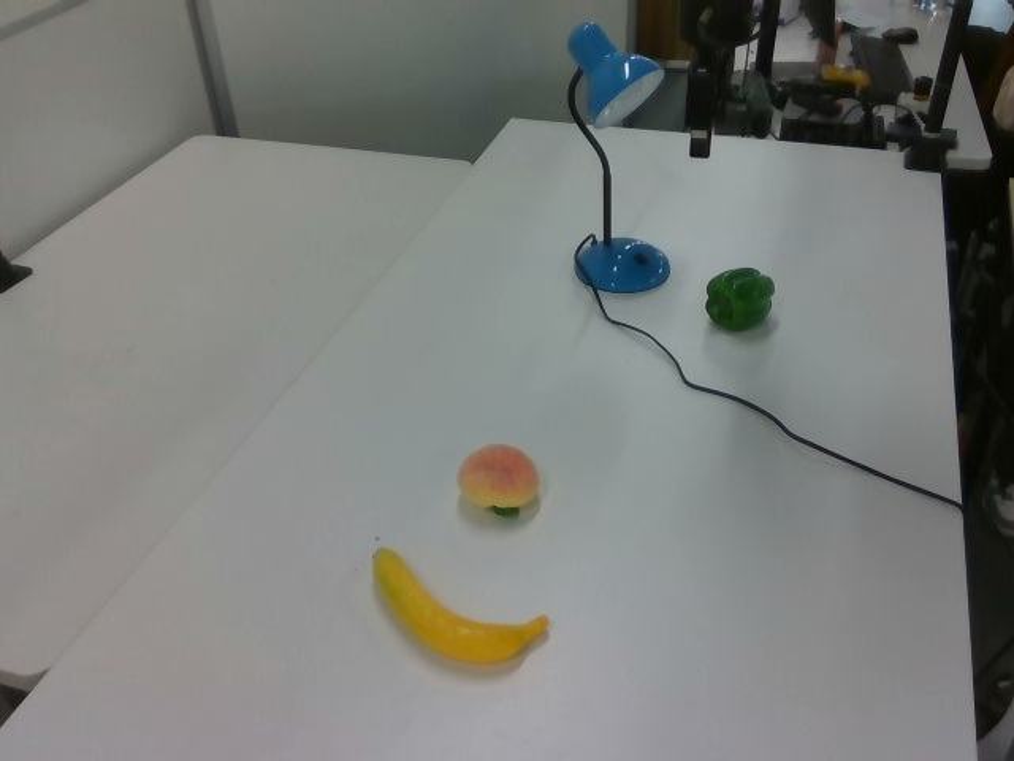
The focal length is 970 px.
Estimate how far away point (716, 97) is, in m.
1.01
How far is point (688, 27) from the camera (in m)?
0.98
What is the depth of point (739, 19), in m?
0.97
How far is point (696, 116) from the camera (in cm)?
100.1
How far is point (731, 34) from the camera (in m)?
0.97
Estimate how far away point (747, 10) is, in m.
0.97
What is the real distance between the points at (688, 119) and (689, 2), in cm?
11.3
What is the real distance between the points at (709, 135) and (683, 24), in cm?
11.6
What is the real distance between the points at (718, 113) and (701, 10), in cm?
16.5
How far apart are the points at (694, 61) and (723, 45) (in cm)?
4.4
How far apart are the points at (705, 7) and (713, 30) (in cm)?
2.5
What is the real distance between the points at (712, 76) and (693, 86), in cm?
2.1
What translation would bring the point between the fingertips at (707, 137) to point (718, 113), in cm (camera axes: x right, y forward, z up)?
1.8, 2.4, 3.3
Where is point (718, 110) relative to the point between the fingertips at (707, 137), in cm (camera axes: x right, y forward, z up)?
1.7, 2.2, 3.6
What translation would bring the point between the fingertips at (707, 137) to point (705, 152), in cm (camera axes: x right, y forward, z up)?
-1.0, -4.1, -2.7
